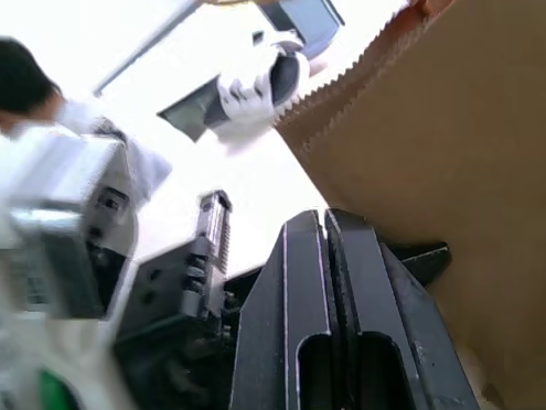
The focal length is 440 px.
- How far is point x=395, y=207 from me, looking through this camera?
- Close to 9.6cm.
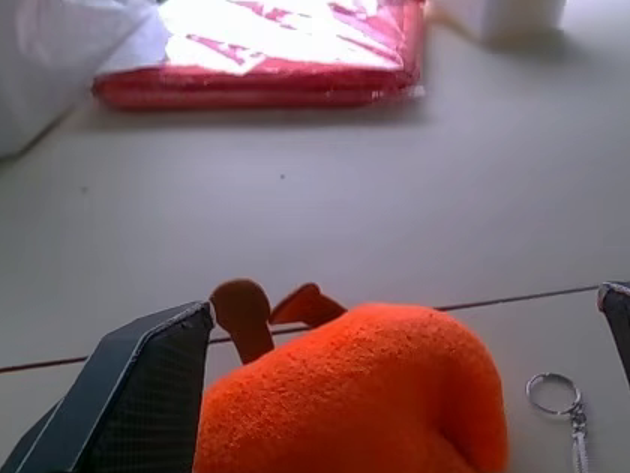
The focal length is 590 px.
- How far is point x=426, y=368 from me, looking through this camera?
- Close to 16.8cm.
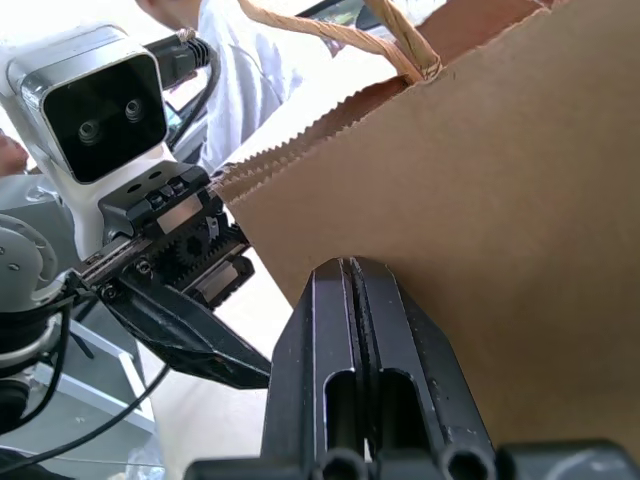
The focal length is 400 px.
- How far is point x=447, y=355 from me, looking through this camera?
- Close to 6.5cm.
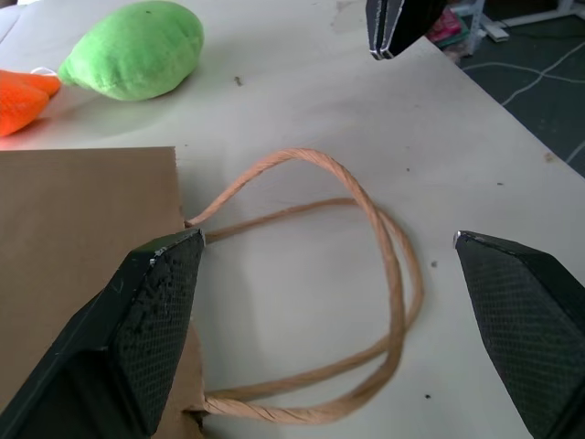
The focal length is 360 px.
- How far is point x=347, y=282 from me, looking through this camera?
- Close to 14.3cm.
